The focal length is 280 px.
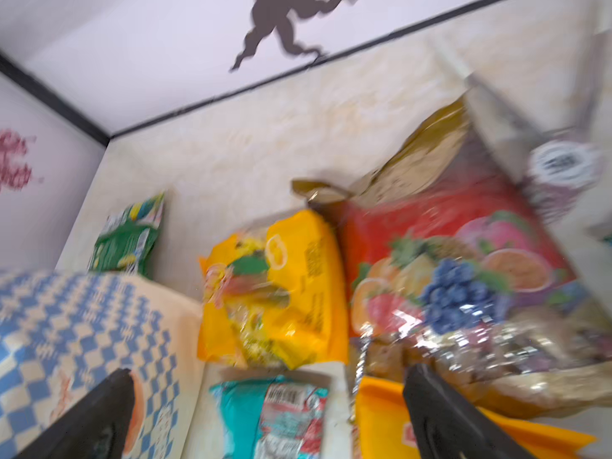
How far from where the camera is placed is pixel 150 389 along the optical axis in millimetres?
218

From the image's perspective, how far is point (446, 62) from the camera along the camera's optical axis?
1.261 feet

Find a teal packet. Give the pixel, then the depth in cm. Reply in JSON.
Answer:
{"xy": [270, 430], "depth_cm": 27.1}

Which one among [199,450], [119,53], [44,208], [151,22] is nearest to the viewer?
[199,450]

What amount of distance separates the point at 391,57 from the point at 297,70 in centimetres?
18.1

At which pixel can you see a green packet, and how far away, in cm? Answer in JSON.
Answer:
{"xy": [130, 237], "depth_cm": 45.3}

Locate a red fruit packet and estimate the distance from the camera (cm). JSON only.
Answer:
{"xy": [457, 260], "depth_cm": 24.1}

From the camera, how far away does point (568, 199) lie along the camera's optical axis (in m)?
0.242

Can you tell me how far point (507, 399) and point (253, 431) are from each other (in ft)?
0.687

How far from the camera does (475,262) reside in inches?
9.36

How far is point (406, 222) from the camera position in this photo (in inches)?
10.04

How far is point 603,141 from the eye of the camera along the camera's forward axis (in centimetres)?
29.3

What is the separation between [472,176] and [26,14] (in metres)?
0.776

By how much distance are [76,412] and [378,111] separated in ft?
1.366

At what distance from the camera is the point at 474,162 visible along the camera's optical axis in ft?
0.872

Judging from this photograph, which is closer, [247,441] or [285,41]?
[247,441]

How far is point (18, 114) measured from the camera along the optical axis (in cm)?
55.5

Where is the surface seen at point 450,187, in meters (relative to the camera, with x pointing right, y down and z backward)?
(0.121, -0.035, -0.261)

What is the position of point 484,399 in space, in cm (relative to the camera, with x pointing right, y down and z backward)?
(12.4, 11.2, -22.6)

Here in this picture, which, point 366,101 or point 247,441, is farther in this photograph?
point 366,101
